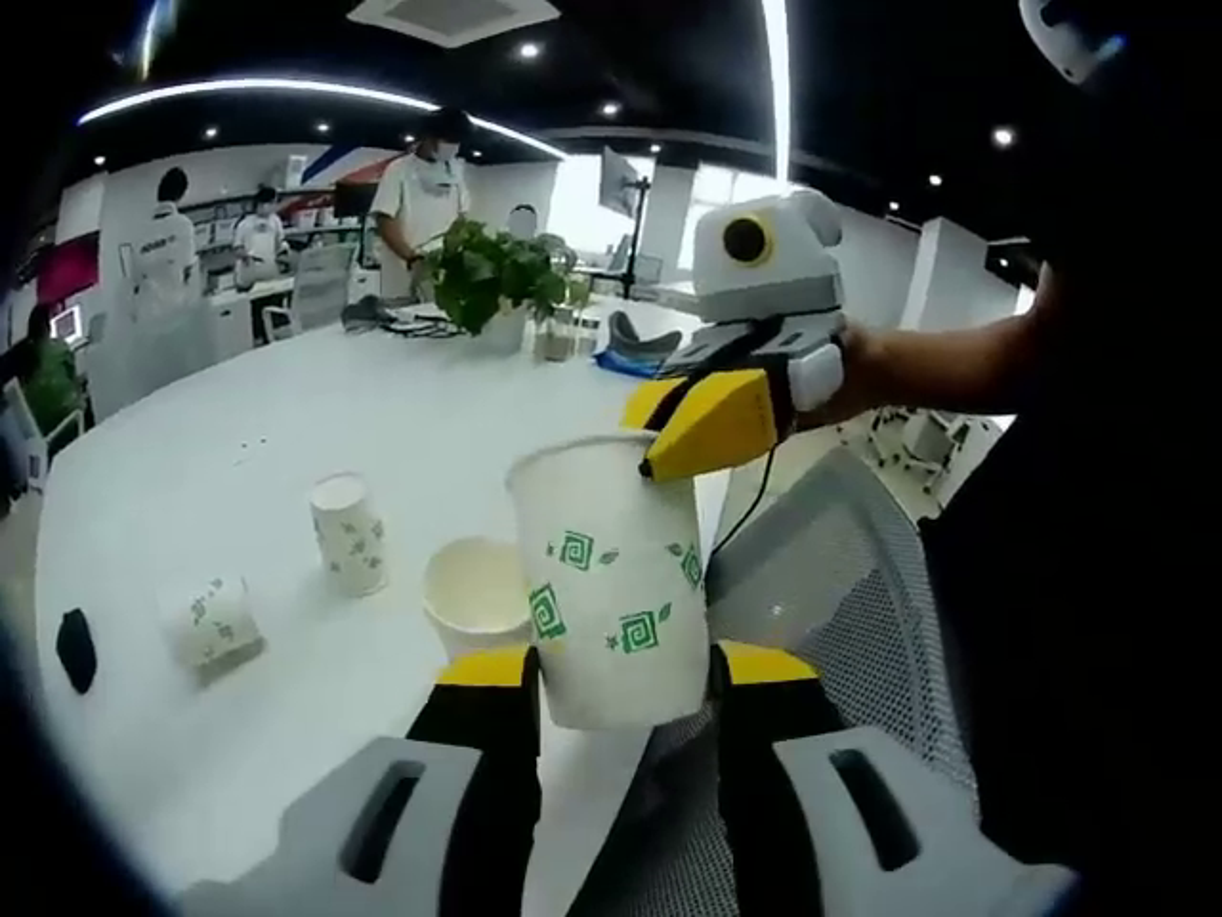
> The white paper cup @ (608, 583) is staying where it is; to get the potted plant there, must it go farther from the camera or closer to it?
Closer
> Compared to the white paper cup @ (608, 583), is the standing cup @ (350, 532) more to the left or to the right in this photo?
Left
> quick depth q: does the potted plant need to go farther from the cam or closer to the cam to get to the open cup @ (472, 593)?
Closer
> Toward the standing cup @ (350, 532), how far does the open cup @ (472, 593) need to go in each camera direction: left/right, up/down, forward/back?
Left by 12.0 cm, up by 2.0 cm and forward by 4.4 cm
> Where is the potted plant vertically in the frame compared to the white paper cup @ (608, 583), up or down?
Up
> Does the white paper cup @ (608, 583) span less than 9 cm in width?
Yes
